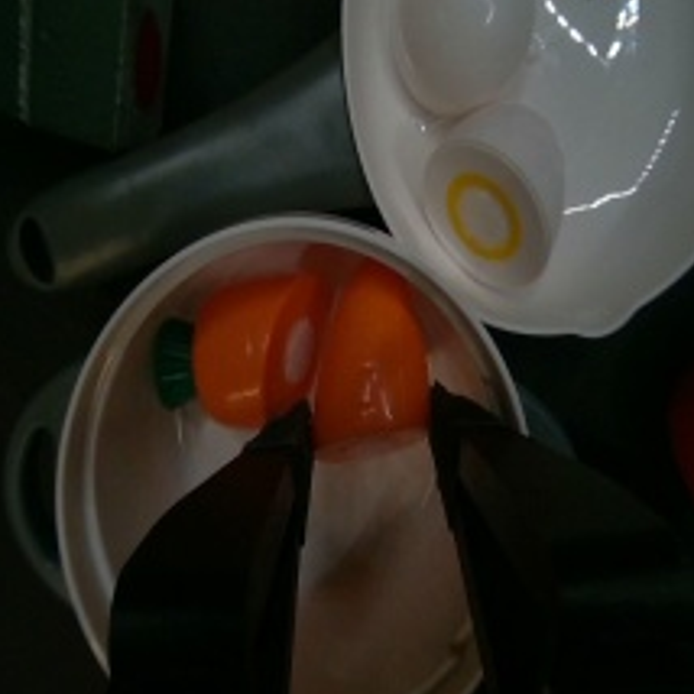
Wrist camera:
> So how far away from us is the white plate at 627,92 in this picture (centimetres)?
Around 15.2 centimetres.
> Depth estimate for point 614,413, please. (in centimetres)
Estimated at 17.7 centimetres.
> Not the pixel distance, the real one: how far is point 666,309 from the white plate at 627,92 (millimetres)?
Roughly 57 millimetres.
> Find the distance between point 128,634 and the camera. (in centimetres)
Somewhere near 7.0 centimetres.
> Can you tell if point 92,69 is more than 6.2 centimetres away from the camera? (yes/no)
yes
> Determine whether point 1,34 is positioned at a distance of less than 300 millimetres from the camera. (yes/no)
yes
